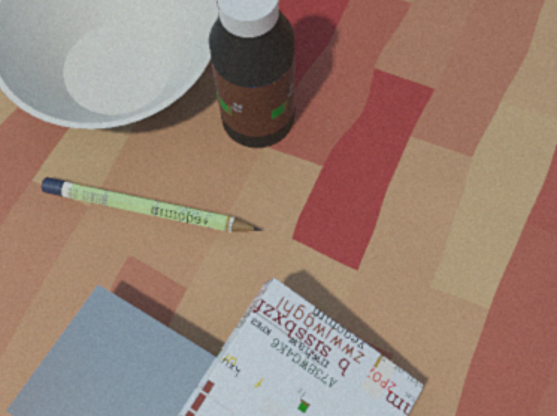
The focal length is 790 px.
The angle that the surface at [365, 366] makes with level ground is 21 degrees.
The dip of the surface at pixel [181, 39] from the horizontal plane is 53 degrees.
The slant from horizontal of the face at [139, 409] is 0 degrees.
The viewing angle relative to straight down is 24 degrees.
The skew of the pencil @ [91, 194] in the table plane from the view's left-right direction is 13 degrees.
